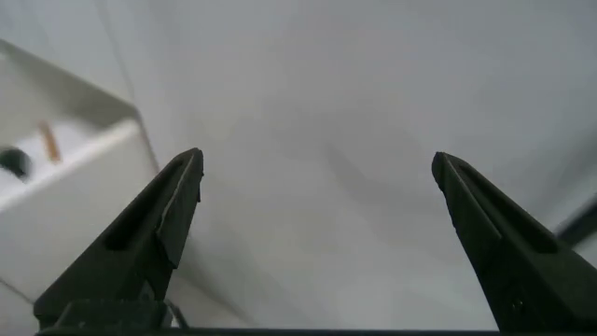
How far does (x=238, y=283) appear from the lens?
527 mm

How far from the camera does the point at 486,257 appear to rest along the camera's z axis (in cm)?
8.9

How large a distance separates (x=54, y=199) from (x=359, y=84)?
369mm

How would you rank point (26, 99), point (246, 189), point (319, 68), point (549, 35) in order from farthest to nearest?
1. point (26, 99)
2. point (246, 189)
3. point (319, 68)
4. point (549, 35)

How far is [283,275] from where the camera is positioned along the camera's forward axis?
0.413 meters

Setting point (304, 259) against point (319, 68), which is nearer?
point (319, 68)

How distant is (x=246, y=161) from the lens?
300 millimetres

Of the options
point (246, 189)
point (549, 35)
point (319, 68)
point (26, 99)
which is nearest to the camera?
point (549, 35)

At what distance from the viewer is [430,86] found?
167 millimetres

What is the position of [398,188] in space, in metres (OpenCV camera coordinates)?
(0.074, 0.014, 0.223)

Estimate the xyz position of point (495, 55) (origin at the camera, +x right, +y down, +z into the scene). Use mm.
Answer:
(94, -53, 143)

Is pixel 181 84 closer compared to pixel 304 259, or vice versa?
pixel 181 84

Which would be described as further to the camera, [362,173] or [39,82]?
[39,82]

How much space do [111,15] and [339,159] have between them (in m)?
0.237

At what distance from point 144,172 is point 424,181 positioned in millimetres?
371

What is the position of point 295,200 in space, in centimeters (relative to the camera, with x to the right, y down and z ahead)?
(-0.2, 3.1, 29.7)

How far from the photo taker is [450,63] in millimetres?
155

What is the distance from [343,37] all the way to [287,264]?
0.294m

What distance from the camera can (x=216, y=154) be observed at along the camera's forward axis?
1.052 ft

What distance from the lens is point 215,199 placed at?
392 mm

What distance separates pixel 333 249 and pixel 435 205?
12.9cm

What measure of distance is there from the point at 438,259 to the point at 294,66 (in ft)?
0.618

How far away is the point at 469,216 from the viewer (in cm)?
9.9
